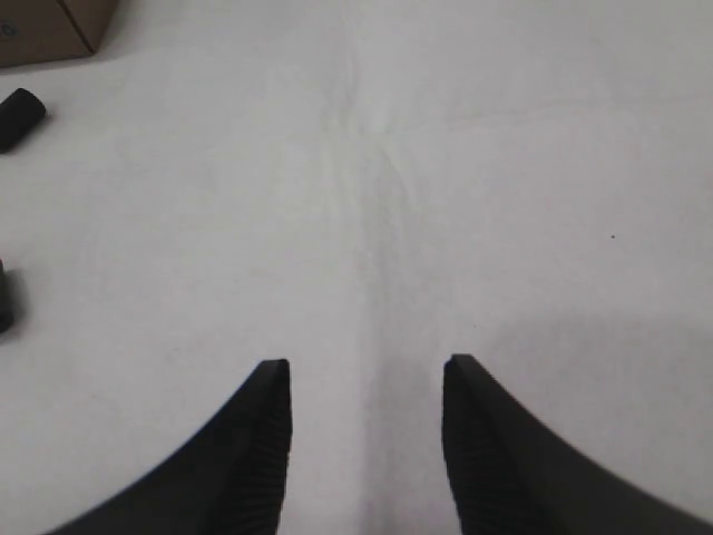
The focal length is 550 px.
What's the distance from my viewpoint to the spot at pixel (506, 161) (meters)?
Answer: about 0.256 m
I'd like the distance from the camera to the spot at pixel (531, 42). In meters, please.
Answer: about 0.307 m
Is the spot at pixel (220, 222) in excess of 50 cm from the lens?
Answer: no
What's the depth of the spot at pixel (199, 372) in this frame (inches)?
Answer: about 8.2 in
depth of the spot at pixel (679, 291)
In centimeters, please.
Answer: about 20.7 cm
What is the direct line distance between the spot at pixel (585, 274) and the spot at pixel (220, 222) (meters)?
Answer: about 0.160 m
